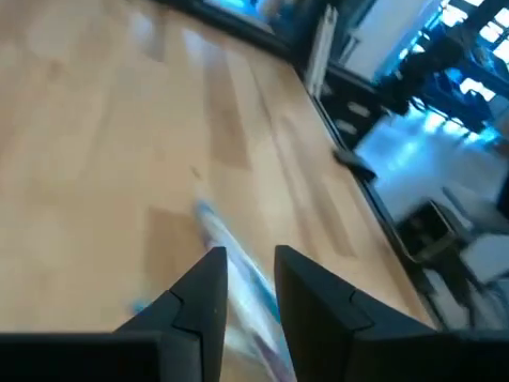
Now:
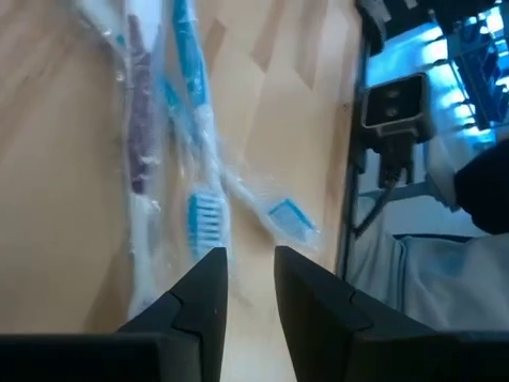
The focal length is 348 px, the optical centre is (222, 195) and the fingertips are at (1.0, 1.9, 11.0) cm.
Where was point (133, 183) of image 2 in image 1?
out of view
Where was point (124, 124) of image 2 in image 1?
out of view
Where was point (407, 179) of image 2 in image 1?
[476, 287]
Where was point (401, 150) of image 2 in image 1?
[453, 263]
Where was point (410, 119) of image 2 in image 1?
[443, 237]
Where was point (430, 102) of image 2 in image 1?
[452, 216]
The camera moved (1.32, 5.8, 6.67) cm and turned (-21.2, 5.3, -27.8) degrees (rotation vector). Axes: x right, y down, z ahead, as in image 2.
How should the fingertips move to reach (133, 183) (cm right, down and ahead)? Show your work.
In image 1: out of view, so can't triangulate
Estimated depth ≈ 12.1 cm
Right of the camera = (x − centre x) × depth ÷ focal length = (133 − 222) × 12.1 ÷ 348 = -3.1 cm
Down from the camera = (y − centre y) × depth ÷ focal length = (183 − 195) × 12.1 ÷ 348 = -0.4 cm
Offset = (right, down, depth) − fingertips = (-3.1, -0.4, 12.1) − (1.0, 1.9, 11.0) = (-4.1, -2.3, 1.1) cm
Is that point where the fingertips would close? no
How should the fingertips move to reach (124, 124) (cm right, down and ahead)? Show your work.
In image 1: out of view, so can't triangulate
Estimated depth ≈ 12.1 cm
Right of the camera = (x − centre x) × depth ÷ focal length = (124 − 222) × 12.1 ÷ 348 = -3.4 cm
Down from the camera = (y − centre y) × depth ÷ focal length = (124 − 195) × 12.1 ÷ 348 = -2.5 cm
Offset = (right, down, depth) − fingertips = (-3.4, -2.5, 12.1) − (1.0, 1.9, 11.0) = (-4.4, -4.4, 1.1) cm
Is that point where the fingertips would close? no
